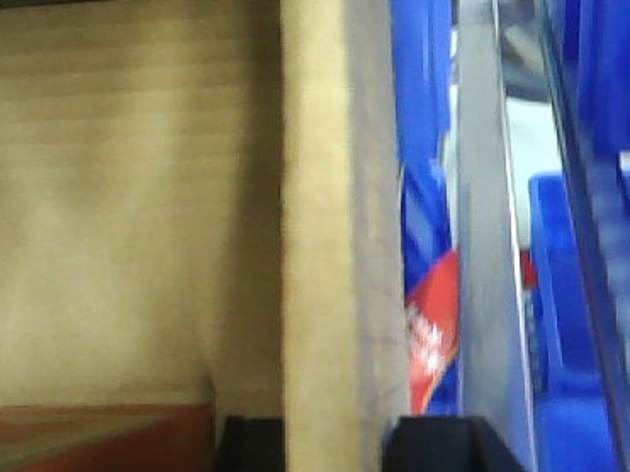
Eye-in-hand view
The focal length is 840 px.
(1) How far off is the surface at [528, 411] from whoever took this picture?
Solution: 47.8 centimeters.
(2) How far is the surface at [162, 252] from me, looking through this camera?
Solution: 27.8 centimeters.
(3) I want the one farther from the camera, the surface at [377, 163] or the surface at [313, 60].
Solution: The surface at [377, 163].
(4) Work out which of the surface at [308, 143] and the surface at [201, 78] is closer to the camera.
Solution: The surface at [308, 143].
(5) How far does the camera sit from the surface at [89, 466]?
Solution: 19.1 centimeters.
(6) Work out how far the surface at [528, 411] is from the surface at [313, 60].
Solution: 42.7 centimeters.
